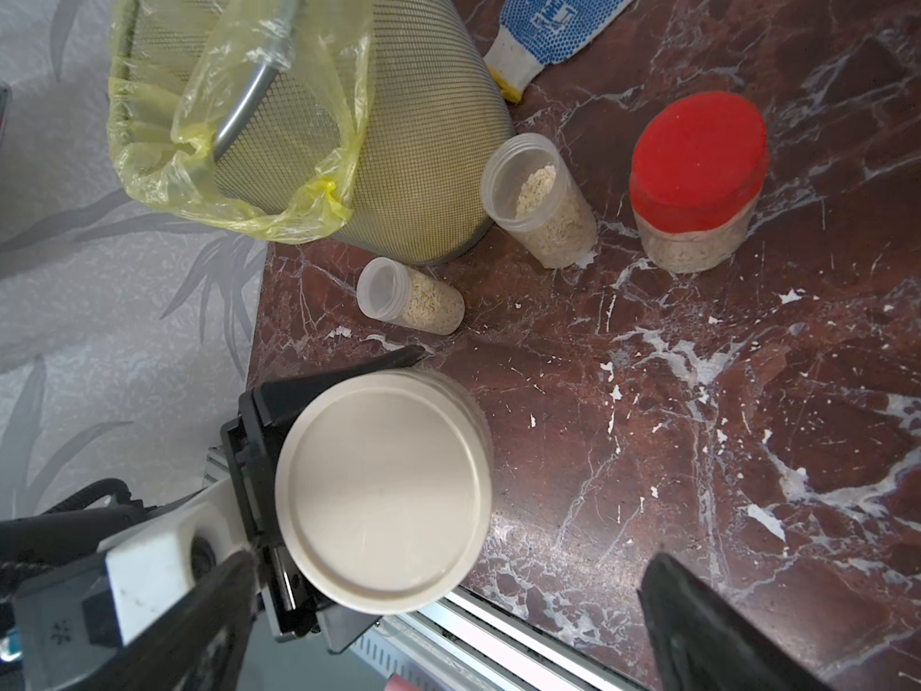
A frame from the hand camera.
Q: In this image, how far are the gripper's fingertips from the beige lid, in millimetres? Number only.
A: 52
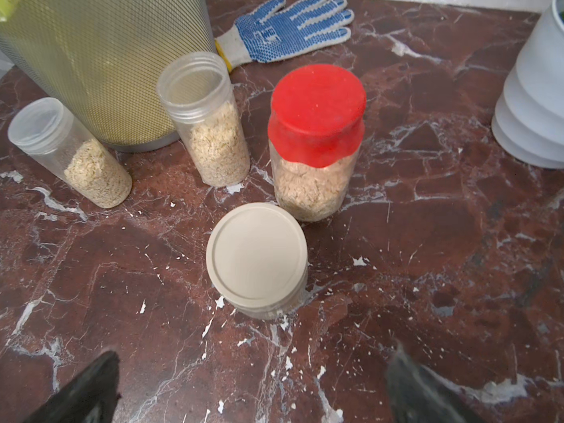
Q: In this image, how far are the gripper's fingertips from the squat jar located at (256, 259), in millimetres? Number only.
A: 108
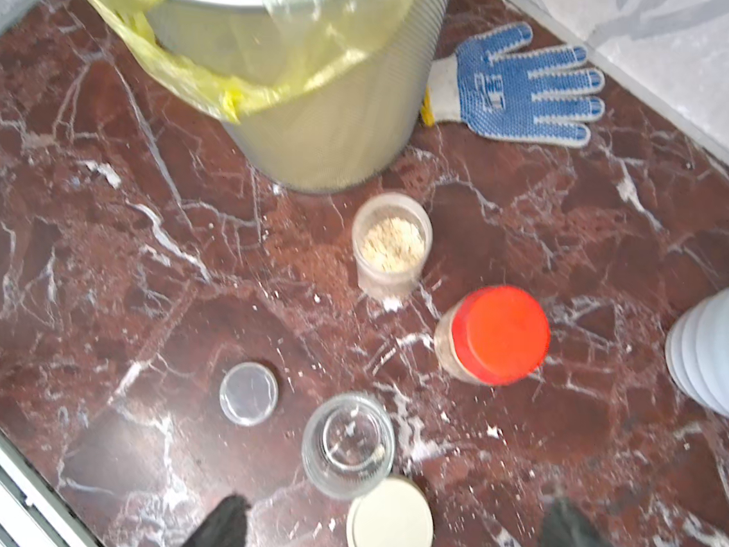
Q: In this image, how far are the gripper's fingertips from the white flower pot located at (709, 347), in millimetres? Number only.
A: 385
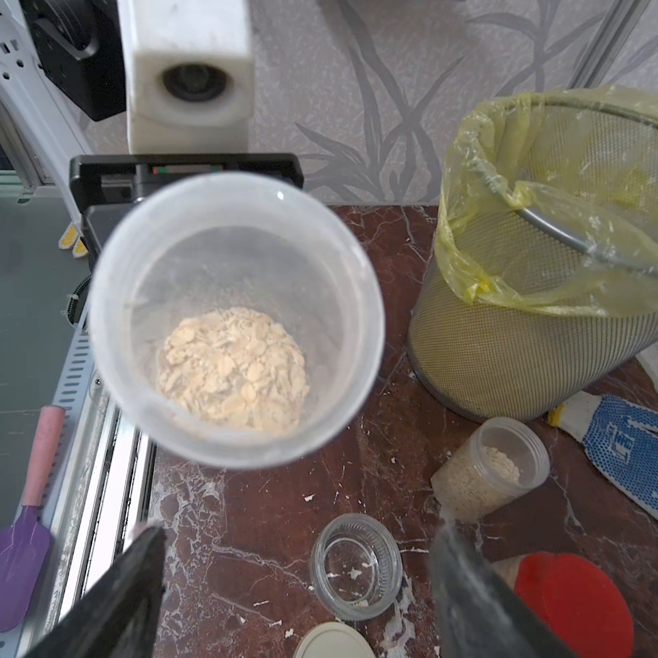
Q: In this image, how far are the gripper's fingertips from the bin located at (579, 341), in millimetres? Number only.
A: 364
